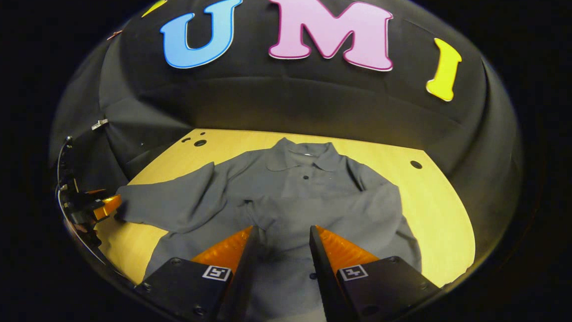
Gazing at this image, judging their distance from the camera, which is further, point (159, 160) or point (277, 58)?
point (159, 160)

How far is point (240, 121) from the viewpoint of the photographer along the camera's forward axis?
59.8 centimetres

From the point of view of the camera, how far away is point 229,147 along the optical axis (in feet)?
1.778

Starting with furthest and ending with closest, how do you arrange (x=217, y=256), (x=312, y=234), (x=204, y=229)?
(x=204, y=229), (x=312, y=234), (x=217, y=256)

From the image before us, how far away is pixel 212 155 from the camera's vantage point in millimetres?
502

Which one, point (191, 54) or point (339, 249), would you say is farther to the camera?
point (191, 54)

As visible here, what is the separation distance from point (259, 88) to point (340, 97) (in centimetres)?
26.3

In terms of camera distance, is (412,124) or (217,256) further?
(412,124)

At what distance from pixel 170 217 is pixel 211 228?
96 millimetres

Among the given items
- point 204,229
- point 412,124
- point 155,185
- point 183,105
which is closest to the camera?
point 204,229

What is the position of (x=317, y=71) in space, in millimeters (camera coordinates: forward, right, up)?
(392, 94, 295)

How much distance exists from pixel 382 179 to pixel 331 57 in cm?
39.6

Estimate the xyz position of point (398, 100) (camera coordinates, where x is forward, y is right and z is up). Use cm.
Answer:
(40.3, 37.9, 23.0)

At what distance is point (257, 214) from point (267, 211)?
0.87 inches

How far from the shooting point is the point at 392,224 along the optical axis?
238 mm

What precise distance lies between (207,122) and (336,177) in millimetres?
575

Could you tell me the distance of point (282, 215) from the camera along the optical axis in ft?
0.985

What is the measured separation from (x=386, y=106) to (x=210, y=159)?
623 millimetres

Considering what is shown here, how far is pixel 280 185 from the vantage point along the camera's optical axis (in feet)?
1.279

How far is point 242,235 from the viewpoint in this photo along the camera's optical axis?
0.122m

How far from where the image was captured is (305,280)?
7.18 inches

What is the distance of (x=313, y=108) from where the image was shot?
0.505 metres

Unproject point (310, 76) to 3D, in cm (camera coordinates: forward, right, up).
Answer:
(41.1, 7.4, 28.2)
